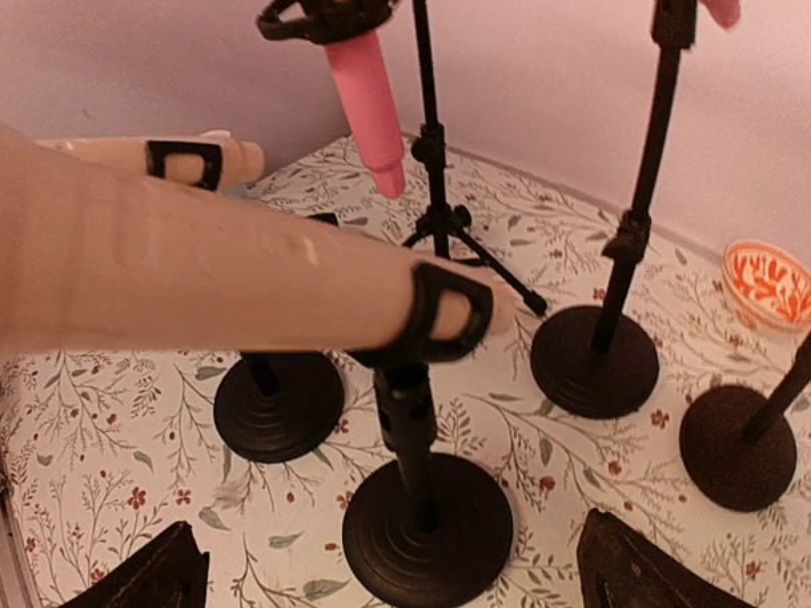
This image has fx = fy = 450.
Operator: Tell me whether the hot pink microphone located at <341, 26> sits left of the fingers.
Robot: yep
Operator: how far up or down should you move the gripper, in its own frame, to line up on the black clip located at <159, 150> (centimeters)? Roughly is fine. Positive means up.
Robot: 8
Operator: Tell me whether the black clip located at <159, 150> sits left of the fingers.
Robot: yep
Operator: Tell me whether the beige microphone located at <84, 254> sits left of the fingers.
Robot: yep
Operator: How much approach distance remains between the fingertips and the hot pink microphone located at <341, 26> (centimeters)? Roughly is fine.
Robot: 18
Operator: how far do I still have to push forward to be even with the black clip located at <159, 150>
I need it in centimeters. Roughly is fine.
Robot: 14
